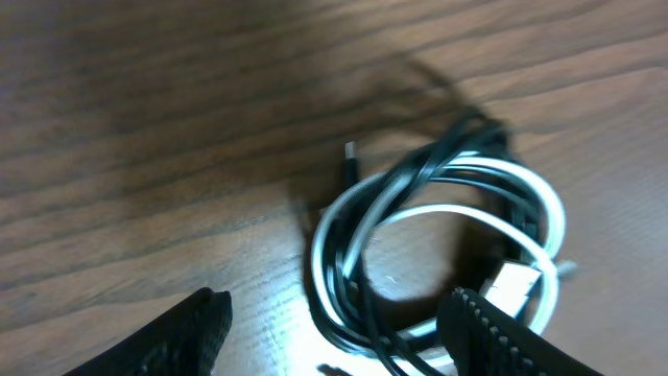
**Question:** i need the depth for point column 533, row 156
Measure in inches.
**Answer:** 6.6

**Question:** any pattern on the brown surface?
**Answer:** Yes, it has darker and lighter wood-grain streaks running across it.

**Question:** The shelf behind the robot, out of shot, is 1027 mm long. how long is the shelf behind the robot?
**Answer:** 1027 mm

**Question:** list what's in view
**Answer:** coiled black and white cables, brown surface, two black gripper fingers

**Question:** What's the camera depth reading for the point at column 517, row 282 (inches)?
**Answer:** 5.4

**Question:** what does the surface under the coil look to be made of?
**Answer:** It looks like wood or a wood-effect laminate.

